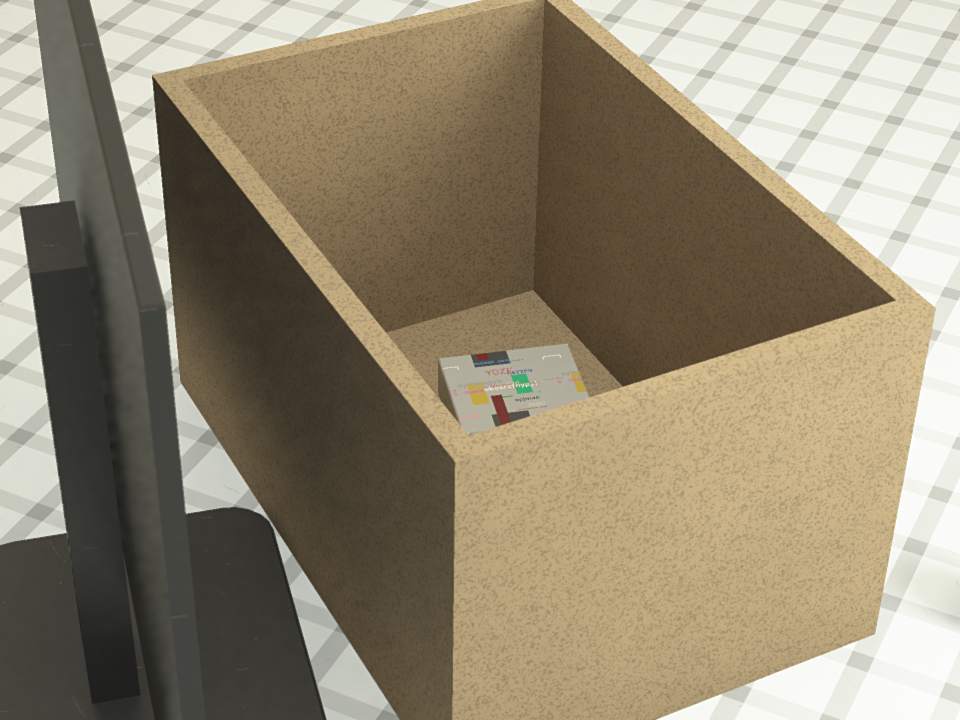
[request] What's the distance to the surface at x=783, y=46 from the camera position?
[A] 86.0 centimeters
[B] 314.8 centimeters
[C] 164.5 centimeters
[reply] C
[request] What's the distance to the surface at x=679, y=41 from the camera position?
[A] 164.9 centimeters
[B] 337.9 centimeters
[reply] A
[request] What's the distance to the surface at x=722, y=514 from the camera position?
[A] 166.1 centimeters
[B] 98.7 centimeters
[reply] B
